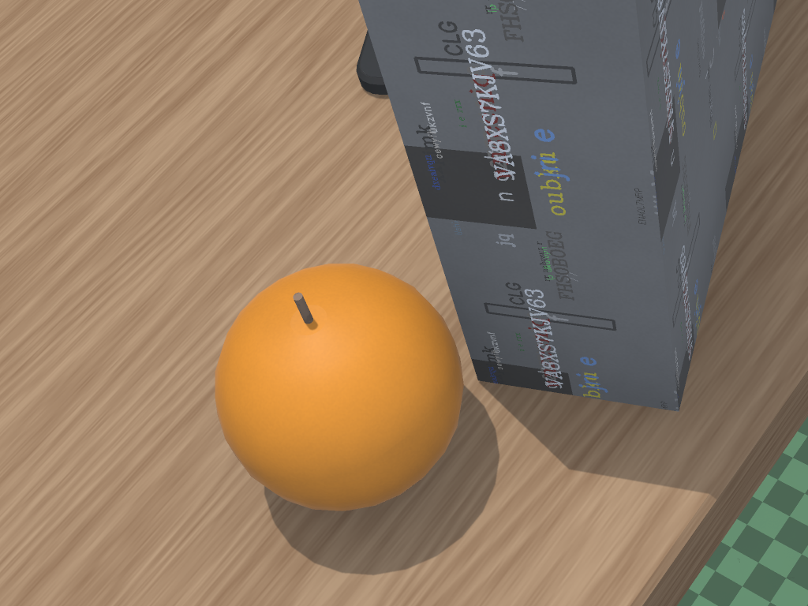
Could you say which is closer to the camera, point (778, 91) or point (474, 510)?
point (474, 510)

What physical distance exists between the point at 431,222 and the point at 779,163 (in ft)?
0.46

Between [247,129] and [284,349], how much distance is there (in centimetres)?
16.5

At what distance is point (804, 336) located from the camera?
38.3 centimetres

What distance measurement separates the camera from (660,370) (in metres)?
0.36

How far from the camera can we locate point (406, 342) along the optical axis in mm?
344

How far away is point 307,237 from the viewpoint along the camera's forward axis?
44.8cm

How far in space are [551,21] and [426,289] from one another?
16.3 cm

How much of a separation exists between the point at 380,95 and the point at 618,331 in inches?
6.50

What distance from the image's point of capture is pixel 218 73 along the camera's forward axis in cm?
50.8

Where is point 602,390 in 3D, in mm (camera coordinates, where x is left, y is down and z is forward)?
(-56, 25, 379)

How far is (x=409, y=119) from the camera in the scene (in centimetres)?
31.0

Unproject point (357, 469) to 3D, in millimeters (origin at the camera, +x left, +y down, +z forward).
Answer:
(12, 43, 342)

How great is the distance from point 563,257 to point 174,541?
14.3cm

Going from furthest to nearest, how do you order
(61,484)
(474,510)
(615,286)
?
1. (61,484)
2. (474,510)
3. (615,286)

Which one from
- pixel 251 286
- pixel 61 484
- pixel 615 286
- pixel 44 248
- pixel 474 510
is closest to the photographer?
pixel 615 286

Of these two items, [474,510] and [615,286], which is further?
[474,510]

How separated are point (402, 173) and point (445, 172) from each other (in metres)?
0.14

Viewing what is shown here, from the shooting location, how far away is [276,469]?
34.6cm

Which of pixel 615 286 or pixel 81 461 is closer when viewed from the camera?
pixel 615 286

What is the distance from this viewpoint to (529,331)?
36.6 cm

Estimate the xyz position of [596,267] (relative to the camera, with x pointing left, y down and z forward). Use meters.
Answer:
(-0.048, -0.009, 0.333)

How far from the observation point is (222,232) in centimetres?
45.7
